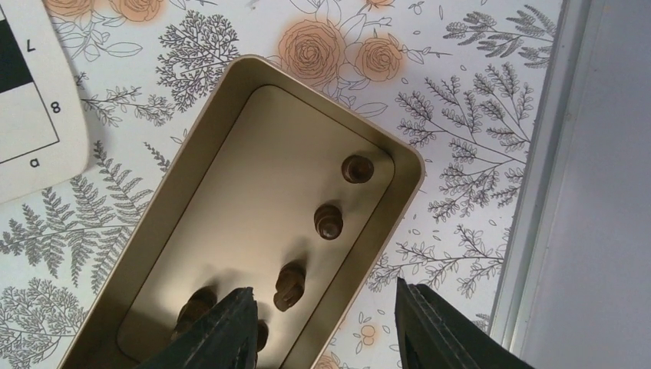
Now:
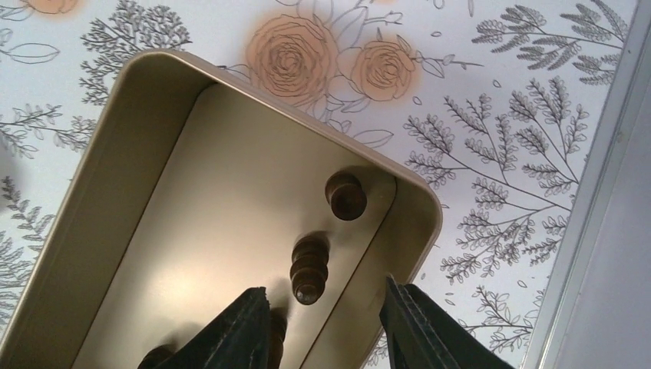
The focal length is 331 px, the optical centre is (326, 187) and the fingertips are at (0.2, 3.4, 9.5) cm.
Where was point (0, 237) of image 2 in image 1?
[90, 187]
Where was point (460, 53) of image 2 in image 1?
[435, 46]
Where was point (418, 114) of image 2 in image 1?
[406, 90]
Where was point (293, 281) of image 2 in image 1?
[318, 226]
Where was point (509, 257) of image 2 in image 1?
[481, 200]
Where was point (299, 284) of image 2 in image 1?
[323, 224]
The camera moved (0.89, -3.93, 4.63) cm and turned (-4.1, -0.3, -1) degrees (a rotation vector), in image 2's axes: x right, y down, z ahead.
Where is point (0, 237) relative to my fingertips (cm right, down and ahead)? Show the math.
Same point in image 1: (90, 187)
Lens distortion: small
Without the rotation = (90, 187) rotated by (4.1, 0.3, 1) degrees = (92, 159)
Parallax in x = 92 − 0 = 92 px
Pixels from centre = 92 − 326 = -234 px
Depth = (focal length × move right − pixels from centre × move ahead) / parallax = (331 × 0.89 − (-234) × 4.63) / 92 = (294.59 − (-1083.42)) / 92 = 1378.01 / 92 = 15.0 cm
Right of the camera ≈ -15.0 cm
Down from the camera ≈ 2.3 cm
Offset = (right, down, depth) − fingertips = (-15.0, 2.3, 15.0) − (0.2, 3.4, 9.5) = (-15.2, -1.1, 5.5) cm
Would the fingertips close on that exact spot? no
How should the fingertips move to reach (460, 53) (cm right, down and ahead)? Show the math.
Same point in image 1: (435, 46)
Lens distortion: small
Without the rotation = (435, 46) rotated by (4.1, 0.3, 1) degrees = (443, 19)
Parallax in y = 19 − 53 = -34 px
Pixels from centre = 19 − 187 = -168 px
Depth = (focal length × move down − pixels from centre × move ahead) / parallax = (331 × (-3.93) − (-168) × 4.63) / (-34) = (-1300.83 − (-777.84)) / (-34) = -522.99 / (-34) = 15.4 cm
Right of the camera = (x − centre x) × depth / focal length = (460 − 326) × 15.4 / 331 = 6.2 cm
Down from the camera = (y − centre y) × depth / focal length = (53 − 187) × 15.4 / 331 = -6.2 cm
Offset = (right, down, depth) − fingertips = (6.2, -6.2, 15.4) − (0.2, 3.4, 9.5) = (6.0, -9.6, 5.9) cm
Would the fingertips close on that exact spot? no
